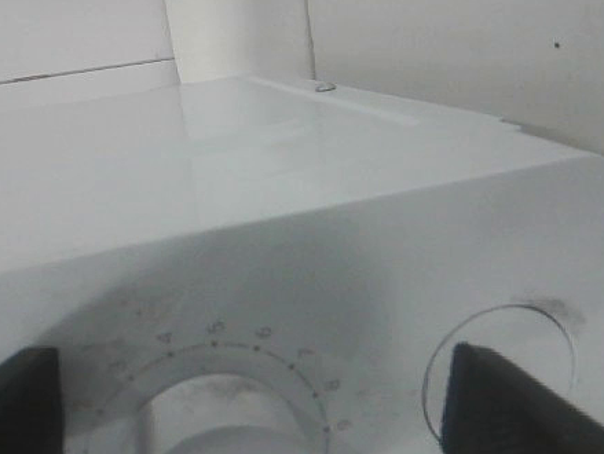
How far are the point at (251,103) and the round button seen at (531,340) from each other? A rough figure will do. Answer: That's roughly 0.16 m.
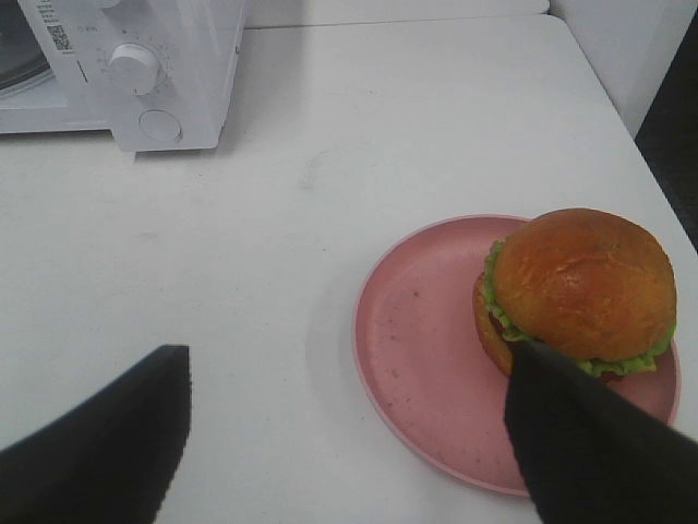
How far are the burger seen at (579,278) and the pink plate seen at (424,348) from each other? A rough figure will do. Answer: That's roughly 0.12 m.
